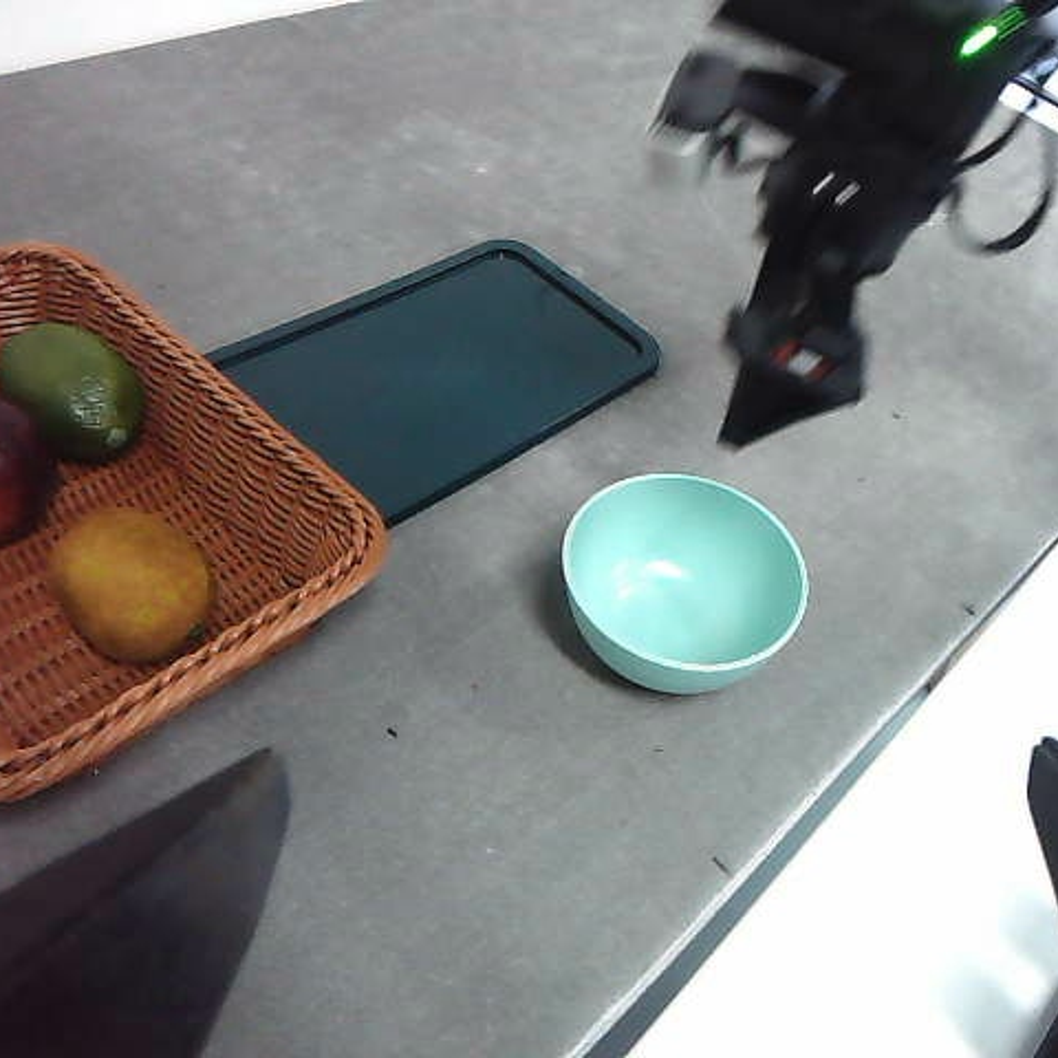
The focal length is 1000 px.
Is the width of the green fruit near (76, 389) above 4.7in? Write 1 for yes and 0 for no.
0

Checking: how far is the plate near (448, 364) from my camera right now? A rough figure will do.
24in

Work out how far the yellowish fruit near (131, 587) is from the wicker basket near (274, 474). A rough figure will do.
3in

